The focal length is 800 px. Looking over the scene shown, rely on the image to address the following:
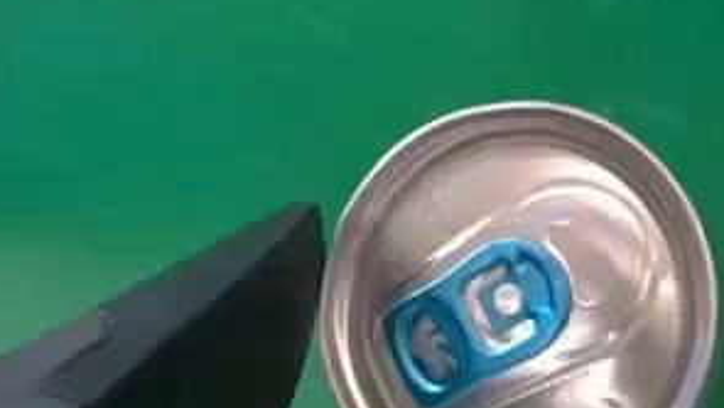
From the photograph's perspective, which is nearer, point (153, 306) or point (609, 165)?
point (153, 306)

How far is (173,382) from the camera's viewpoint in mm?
76

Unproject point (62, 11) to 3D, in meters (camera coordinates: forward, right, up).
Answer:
(0.352, -0.121, 0.081)

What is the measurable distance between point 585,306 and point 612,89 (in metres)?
0.126

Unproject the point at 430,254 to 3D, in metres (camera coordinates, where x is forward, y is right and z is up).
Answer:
(0.143, 0.013, -0.009)

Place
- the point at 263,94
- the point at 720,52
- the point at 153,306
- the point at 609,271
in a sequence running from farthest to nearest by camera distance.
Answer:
the point at 263,94
the point at 720,52
the point at 609,271
the point at 153,306

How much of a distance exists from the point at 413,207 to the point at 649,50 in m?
0.132

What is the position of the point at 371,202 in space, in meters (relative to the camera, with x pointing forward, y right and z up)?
(0.144, 0.002, 0.000)

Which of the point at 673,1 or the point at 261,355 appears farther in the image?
the point at 673,1

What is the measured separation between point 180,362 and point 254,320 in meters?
0.014

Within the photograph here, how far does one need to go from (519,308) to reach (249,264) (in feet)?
0.204

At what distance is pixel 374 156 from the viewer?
274 millimetres

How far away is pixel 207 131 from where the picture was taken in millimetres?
308

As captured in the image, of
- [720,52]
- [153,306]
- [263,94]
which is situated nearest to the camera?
[153,306]

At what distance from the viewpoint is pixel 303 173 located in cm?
28.5

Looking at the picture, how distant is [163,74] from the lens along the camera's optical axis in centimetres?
32.2

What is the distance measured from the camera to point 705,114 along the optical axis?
0.224 m

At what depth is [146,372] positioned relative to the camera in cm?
7.2

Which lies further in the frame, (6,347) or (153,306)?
(6,347)

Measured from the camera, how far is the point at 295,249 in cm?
10.0

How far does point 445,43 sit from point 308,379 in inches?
4.67

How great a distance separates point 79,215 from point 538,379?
0.768 feet

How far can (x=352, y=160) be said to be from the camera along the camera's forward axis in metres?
0.278
